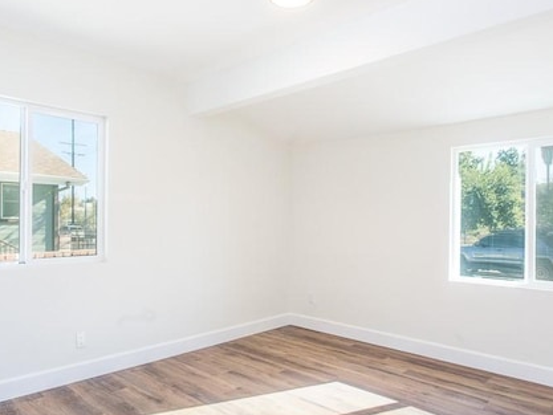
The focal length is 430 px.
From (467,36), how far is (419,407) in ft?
7.82

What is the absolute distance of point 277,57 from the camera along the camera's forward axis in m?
3.34

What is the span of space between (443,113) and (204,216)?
240 cm

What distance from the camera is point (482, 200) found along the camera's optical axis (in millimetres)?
4070

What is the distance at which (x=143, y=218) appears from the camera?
3.80 metres

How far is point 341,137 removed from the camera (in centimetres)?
482

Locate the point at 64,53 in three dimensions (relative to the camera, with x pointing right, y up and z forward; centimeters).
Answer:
(-164, 118, 329)

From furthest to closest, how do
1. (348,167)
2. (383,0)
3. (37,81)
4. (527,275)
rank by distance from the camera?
(348,167) > (527,275) > (37,81) > (383,0)

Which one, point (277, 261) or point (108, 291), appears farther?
point (277, 261)

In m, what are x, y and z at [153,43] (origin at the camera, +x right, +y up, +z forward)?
(-0.92, 1.21, 3.21)

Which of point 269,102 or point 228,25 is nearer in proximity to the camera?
point 228,25

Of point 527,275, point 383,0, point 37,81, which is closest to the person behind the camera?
point 383,0

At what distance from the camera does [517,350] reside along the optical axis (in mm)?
3663

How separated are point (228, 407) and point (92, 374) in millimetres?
1239

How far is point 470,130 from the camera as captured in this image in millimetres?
4007

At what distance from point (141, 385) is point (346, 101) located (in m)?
2.94

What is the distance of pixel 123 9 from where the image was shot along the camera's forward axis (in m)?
2.71

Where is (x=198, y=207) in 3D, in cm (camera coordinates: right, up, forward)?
(-78, 0, 428)

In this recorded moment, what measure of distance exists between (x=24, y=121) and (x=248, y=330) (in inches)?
119

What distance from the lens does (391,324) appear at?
4.43m

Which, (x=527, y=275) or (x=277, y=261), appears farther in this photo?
(x=277, y=261)

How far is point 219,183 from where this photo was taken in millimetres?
4507

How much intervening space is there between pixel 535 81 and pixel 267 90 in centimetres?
190
